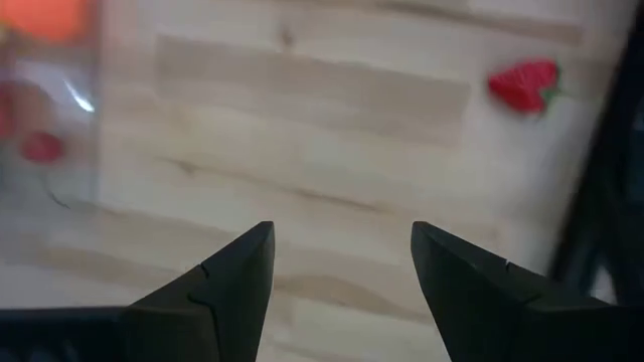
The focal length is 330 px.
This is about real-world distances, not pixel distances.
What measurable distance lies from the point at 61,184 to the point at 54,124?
4.9 centimetres

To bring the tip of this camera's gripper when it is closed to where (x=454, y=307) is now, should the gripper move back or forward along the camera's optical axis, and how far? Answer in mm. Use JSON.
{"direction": "back", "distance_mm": 29}

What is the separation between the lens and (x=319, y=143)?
0.23 meters

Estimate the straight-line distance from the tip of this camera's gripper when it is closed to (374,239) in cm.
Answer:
13.9

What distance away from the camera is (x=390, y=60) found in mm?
215

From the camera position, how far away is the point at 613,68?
7.89 inches

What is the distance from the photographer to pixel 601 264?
204 millimetres

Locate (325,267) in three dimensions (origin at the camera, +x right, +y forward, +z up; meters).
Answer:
(0.005, 0.251, -0.068)

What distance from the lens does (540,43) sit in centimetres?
20.2

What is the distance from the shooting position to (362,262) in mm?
247

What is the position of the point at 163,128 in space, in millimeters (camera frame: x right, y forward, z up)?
(-117, 242, 39)

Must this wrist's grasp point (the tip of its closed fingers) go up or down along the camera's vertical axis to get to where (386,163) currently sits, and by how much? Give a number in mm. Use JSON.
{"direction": "up", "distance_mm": 30}

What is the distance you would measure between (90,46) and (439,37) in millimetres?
246

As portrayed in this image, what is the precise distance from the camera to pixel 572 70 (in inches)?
8.00

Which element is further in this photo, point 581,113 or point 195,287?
point 581,113

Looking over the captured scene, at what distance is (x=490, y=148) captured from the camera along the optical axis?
21.9cm

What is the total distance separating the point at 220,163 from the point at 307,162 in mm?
65

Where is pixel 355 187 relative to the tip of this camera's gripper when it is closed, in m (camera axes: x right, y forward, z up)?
(0.015, 0.126, 0.013)

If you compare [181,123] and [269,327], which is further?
[269,327]

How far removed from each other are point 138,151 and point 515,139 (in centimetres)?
27.2

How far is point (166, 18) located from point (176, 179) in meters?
0.12

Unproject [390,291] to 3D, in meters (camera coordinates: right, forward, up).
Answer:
(0.055, 0.249, -0.085)

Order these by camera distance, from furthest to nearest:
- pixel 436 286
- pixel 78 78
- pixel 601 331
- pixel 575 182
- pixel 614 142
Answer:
pixel 78 78 > pixel 575 182 > pixel 614 142 > pixel 436 286 > pixel 601 331

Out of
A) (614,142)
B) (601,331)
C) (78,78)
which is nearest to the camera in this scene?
(601,331)

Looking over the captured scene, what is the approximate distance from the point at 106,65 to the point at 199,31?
7.7 centimetres

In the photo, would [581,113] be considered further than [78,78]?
No

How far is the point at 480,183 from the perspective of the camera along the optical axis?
22.4 cm
